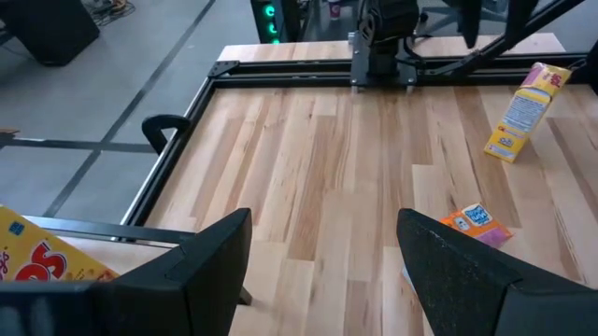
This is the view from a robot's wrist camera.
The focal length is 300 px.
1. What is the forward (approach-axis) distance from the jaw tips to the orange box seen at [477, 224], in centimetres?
Estimated 14.6 cm.
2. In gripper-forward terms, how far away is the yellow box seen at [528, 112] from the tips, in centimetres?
29.6 cm in the pointing direction.
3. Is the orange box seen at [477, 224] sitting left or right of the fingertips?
My answer: right.
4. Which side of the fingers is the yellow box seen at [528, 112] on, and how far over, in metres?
Maybe 0.284 m to the right.
